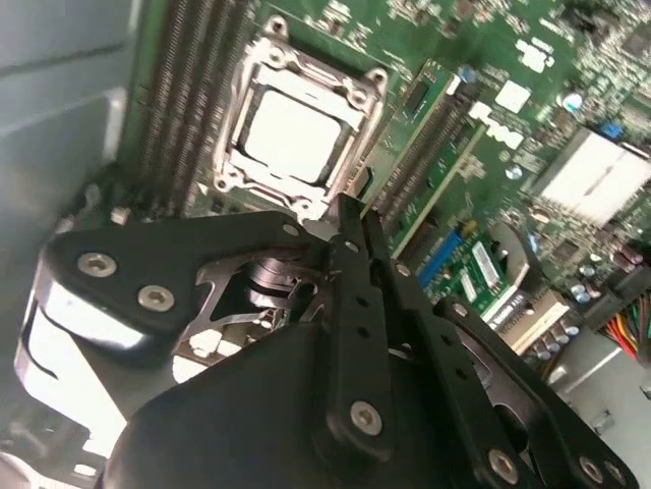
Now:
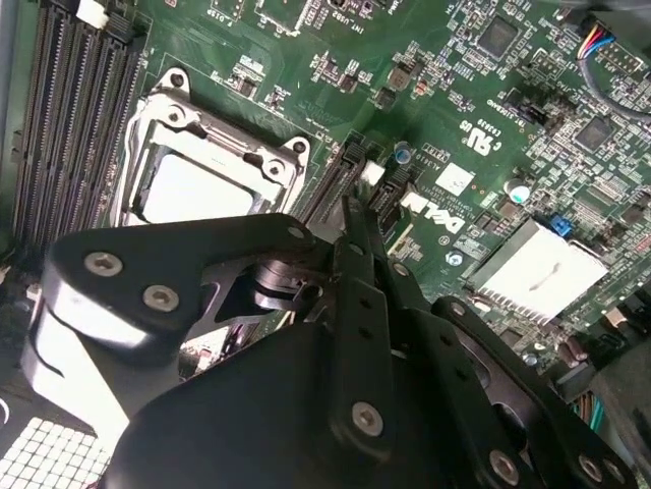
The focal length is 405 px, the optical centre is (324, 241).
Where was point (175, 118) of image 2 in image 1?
[276, 59]
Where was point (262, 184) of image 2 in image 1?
[348, 113]
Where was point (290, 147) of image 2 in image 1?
[371, 78]
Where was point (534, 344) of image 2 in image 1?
[590, 255]
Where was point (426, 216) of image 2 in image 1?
[488, 134]
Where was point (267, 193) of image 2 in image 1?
[352, 120]
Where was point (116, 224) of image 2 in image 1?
[219, 165]
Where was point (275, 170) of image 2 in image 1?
[358, 99]
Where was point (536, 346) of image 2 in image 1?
[592, 257]
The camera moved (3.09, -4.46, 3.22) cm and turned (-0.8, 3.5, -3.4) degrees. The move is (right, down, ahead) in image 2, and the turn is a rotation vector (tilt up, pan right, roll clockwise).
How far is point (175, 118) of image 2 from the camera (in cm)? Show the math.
In image 1: (276, 59)
Lens distortion: small
With the camera's turn undone = (276, 59) rotated by (0.8, -3.5, 3.4) degrees = (262, 47)
Disparity in x = 262 - 175 = 87 px
Pixels from centre = 262 - 324 = -62 px
Depth = (focal length * move right - pixels from centre * move ahead) / disparity = (405 * 3.09 - (-62) * 3.22) / 87 = (1251.45 - (-199.64)) / 87 = 1451.09 / 87 = 16.7 cm
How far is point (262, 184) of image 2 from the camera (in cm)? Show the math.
In image 1: (348, 113)
Lens distortion: small
With the camera's turn undone = (348, 113) rotated by (0.8, -3.5, 3.4) degrees = (331, 108)
Disparity in y = 108 - 184 = -76 px
Pixels from centre = 108 - 241 = -133 px
Depth = (focal length * move down - pixels from centre * move ahead) / disparity = (405 * (-4.46) - (-133) * 3.22) / (-76) = (-1806.3 - (-428.26)) / (-76) = -1378.04 / (-76) = 18.1 cm
